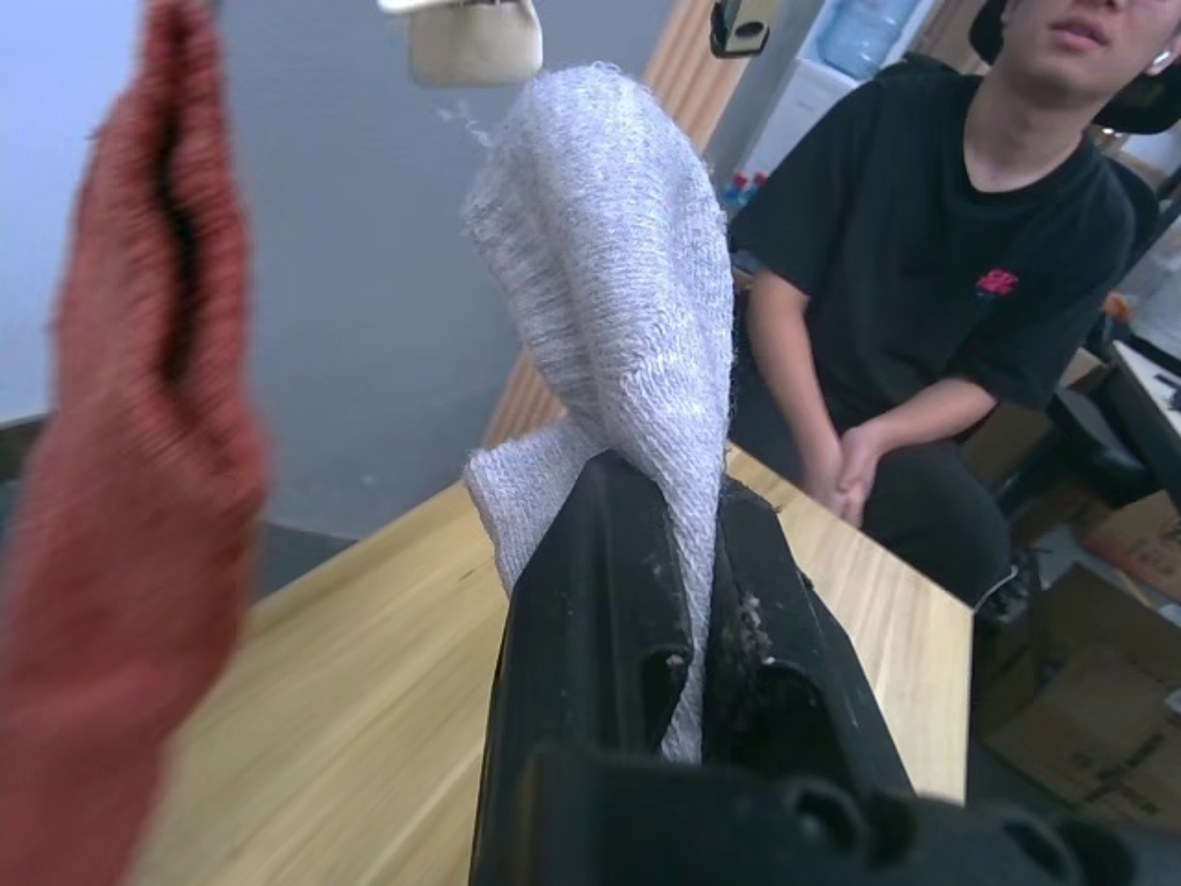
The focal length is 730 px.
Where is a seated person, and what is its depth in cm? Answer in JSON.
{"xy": [942, 239], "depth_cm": 89.4}
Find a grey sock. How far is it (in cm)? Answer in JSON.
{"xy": [602, 277], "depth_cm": 8.1}
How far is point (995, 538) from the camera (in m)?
0.91
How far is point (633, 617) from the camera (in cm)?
6.1
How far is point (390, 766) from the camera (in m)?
0.27
